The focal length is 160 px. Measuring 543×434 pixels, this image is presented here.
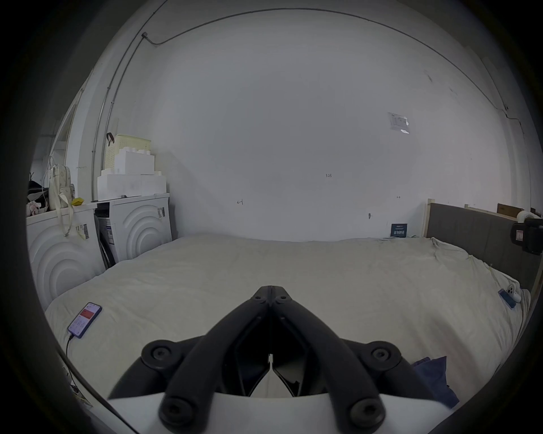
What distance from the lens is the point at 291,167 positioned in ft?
3.613

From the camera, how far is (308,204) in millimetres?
1127

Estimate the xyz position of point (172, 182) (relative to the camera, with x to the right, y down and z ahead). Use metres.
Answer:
(-0.896, -0.310, 1.241)

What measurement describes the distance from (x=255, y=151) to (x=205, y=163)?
0.419m

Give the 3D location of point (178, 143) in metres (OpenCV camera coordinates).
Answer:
(-0.830, -0.659, 1.173)

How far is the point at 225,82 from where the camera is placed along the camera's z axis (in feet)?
3.370

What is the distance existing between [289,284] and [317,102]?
1.231 metres

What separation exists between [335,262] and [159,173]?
142.1 cm

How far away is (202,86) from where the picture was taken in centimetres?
105.2

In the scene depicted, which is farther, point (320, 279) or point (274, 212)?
point (274, 212)

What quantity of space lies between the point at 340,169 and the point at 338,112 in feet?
1.495

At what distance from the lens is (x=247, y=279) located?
0.596 metres

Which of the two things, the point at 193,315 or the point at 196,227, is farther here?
the point at 196,227

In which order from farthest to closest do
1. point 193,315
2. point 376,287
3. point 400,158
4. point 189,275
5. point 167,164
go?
point 167,164
point 400,158
point 189,275
point 376,287
point 193,315

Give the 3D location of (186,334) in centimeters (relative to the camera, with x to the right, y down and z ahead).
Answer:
(-21.9, 29.8, 29.9)

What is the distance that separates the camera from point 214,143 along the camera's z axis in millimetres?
1138

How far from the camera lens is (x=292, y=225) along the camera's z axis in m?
1.164

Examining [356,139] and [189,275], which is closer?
[189,275]

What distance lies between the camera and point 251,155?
112.1 cm

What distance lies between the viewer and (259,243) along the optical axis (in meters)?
1.052

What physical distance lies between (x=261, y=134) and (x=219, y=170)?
42.7 cm

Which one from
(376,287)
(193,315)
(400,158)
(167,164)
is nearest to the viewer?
(193,315)

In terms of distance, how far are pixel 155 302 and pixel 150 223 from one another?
0.766m
